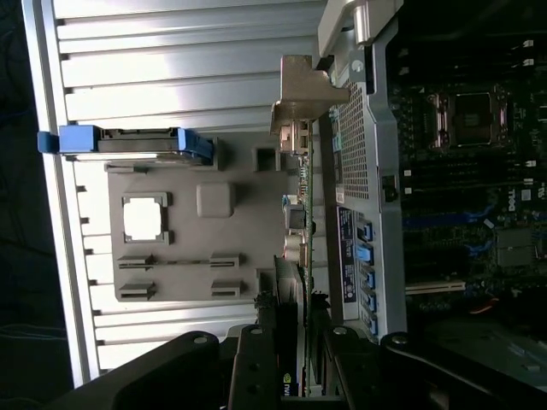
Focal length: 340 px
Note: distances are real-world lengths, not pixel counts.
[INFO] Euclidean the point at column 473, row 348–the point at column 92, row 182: 47.2 cm
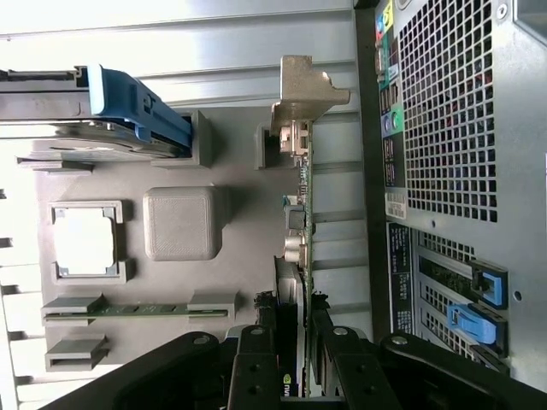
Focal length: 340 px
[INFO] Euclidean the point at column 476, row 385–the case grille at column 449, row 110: 13.1 cm
